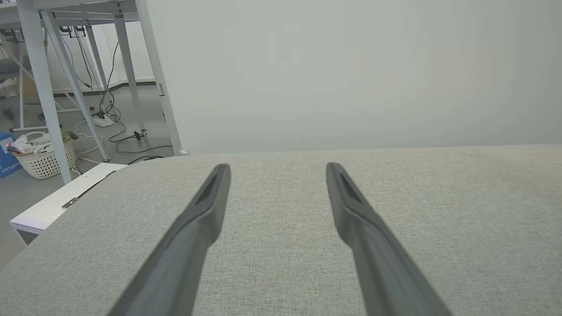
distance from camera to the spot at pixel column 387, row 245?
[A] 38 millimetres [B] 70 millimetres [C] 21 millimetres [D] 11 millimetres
[B] 70 millimetres
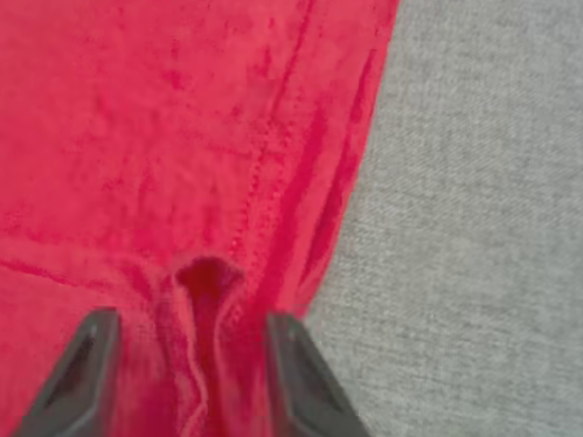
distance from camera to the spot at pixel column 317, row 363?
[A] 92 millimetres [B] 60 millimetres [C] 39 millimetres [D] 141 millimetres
[A] 92 millimetres
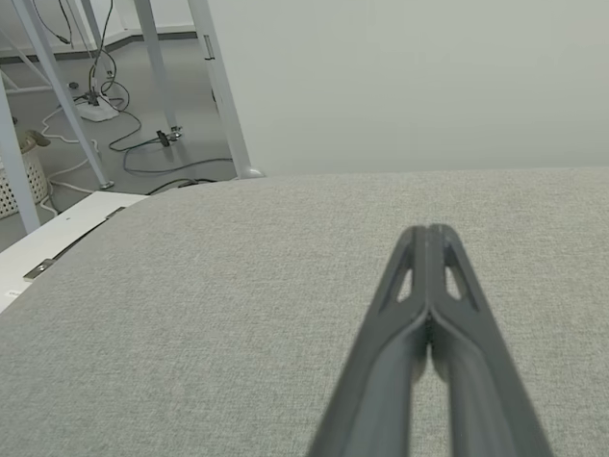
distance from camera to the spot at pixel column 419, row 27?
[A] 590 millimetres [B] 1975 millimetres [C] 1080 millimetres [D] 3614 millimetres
[A] 590 millimetres
